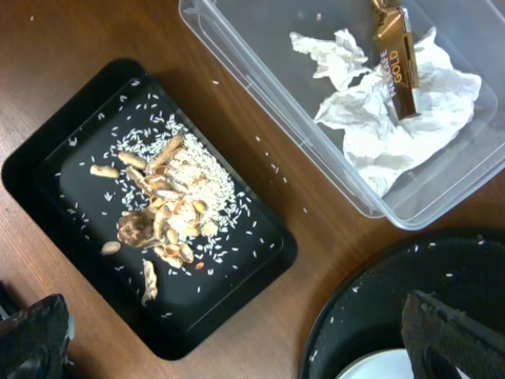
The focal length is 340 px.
**Question:** Measure how far the brownish wrapper scrap at (392, 35) is from the gripper's fingertips. In cm, please. A rough figure will do. Just the number.
**Answer:** 34

